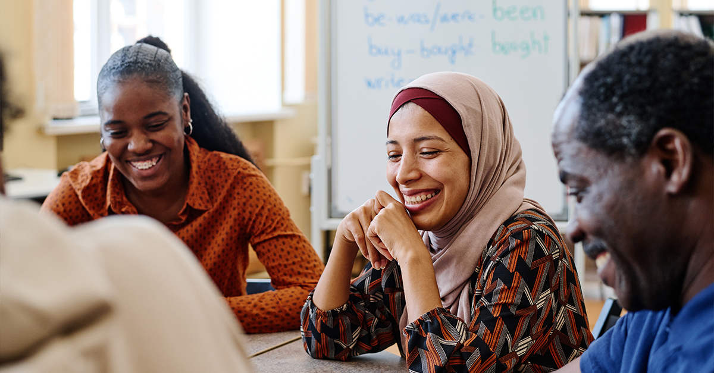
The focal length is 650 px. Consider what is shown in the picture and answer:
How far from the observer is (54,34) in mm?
3143

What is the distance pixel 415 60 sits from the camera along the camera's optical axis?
252cm

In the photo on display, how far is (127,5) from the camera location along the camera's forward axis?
3.94 m

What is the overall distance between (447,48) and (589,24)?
2.53 metres

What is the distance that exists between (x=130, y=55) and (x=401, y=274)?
0.87 metres

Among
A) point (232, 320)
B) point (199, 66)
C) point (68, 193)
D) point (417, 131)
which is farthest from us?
point (199, 66)

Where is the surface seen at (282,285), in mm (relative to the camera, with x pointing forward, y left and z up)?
(1580, 181, -243)

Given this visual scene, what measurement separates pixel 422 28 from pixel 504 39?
315 millimetres

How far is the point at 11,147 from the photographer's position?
309 centimetres

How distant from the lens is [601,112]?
0.71 metres

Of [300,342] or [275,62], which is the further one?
[275,62]

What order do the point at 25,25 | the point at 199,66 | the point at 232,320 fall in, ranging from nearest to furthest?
the point at 232,320 → the point at 25,25 → the point at 199,66

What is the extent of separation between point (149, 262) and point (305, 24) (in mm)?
4657

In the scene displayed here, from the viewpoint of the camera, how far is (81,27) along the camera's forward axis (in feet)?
11.9

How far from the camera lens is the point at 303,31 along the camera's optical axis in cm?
488

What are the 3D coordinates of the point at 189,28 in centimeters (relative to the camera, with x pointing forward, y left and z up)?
(453, 117, 111)

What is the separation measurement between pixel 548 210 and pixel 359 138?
0.78 metres

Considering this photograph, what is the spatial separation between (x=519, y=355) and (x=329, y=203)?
5.19ft

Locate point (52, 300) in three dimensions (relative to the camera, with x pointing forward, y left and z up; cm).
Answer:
(30, 14, -5)

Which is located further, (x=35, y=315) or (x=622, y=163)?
(x=622, y=163)

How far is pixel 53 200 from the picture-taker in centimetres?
168

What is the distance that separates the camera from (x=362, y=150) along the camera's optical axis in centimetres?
258

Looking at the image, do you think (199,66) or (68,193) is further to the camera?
(199,66)
